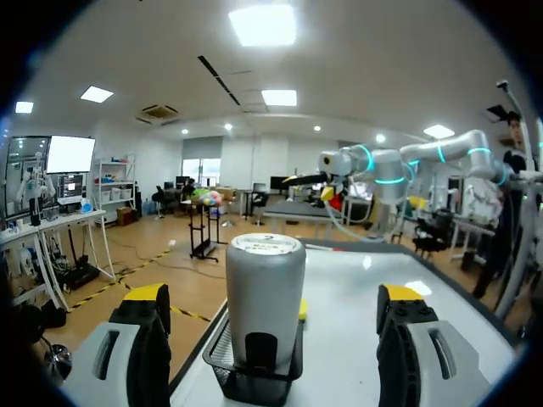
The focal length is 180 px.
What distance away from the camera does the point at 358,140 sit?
14.792ft

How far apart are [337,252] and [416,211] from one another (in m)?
4.31

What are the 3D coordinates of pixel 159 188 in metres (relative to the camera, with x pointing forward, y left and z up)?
(4.094, 3.111, 0.568)

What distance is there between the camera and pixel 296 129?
443.8cm

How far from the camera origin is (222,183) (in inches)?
190.08

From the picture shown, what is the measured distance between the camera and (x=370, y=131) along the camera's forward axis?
3820mm

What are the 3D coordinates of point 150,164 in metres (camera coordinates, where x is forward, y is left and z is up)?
(4.066, 3.527, 1.266)

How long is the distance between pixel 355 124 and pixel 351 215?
2.35m

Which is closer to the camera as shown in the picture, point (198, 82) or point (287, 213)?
point (287, 213)

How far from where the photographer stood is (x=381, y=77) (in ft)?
5.44

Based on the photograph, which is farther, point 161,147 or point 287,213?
point 161,147

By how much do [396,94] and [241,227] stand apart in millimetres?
4062

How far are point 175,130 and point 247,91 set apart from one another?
111.37 inches

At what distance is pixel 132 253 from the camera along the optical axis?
1.89 metres

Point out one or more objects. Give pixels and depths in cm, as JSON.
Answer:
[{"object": "probe", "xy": [265, 292], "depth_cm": 8.6}]

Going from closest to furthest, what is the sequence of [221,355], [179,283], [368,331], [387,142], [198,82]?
[221,355] < [368,331] < [179,283] < [198,82] < [387,142]

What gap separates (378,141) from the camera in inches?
166.09

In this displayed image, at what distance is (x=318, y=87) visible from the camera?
235.6 cm
